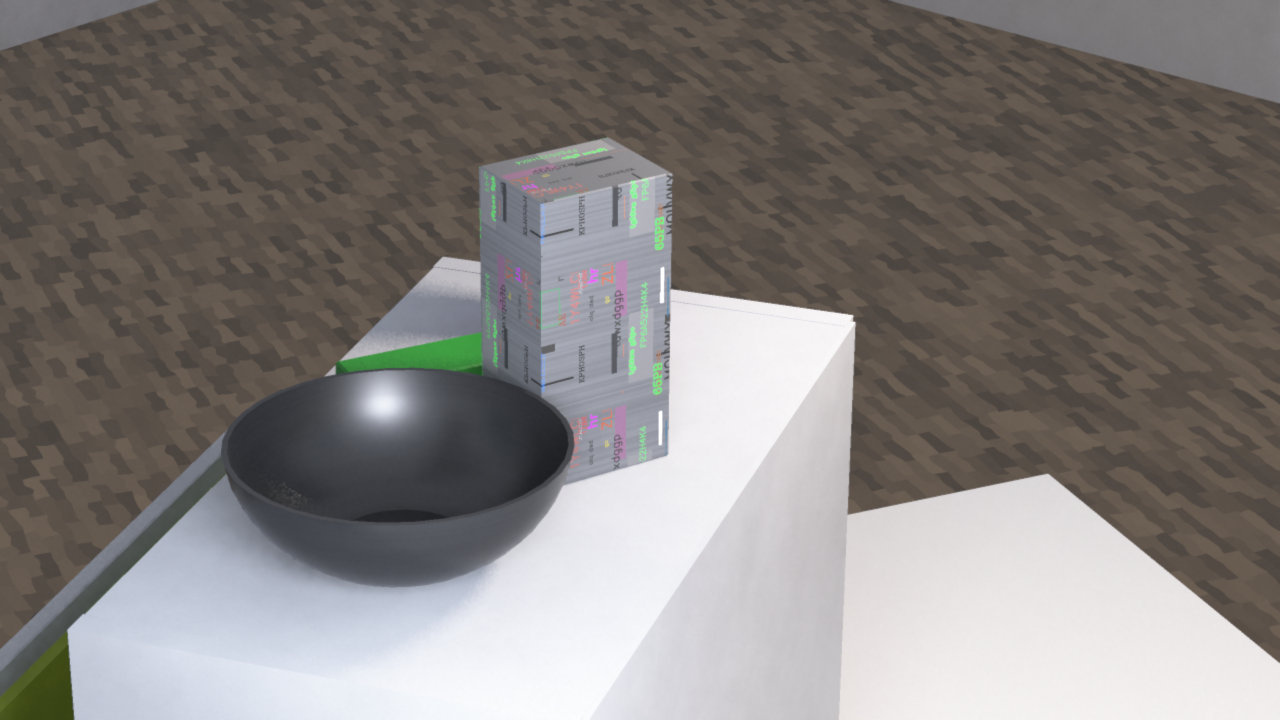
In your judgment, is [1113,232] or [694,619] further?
[1113,232]

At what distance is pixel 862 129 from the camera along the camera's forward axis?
17.150ft

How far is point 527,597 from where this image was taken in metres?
1.567

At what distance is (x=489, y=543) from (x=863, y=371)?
112.84 inches

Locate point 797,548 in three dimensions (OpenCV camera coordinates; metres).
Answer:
(0.090, 0.108, 1.813)

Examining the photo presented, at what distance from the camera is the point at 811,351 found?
1.834 metres

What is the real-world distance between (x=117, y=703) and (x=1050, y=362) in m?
2.987

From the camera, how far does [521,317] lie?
1.645 m

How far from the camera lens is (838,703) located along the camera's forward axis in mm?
1979

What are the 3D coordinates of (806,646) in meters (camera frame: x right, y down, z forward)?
(0.099, 0.170, 1.871)

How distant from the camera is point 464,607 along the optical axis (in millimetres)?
1558

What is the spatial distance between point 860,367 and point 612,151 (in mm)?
2741

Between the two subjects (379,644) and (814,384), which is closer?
(379,644)

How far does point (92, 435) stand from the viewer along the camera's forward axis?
4174 millimetres

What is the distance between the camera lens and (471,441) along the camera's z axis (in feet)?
5.440

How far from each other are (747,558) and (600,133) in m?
3.530

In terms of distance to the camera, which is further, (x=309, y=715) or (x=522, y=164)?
(x=522, y=164)
